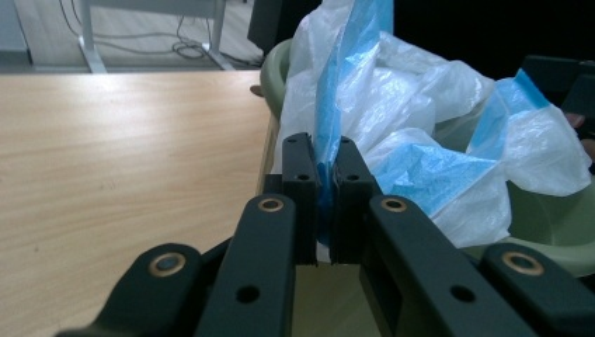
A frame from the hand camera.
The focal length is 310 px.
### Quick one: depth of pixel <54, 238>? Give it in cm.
25.7 cm

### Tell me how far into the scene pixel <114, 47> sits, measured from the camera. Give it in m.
1.786 m

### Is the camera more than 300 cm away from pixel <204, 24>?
No

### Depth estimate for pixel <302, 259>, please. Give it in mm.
88 mm

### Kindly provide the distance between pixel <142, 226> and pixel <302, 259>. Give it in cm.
25.4 cm

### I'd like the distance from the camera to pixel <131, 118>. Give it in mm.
405 mm

